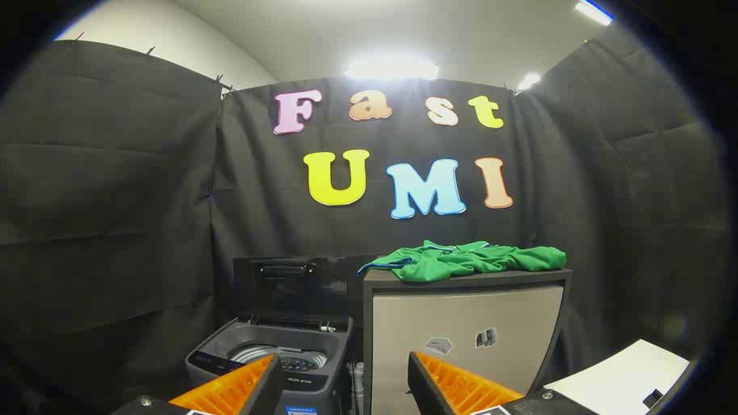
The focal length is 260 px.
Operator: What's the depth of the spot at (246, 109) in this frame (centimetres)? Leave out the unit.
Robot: 123.0
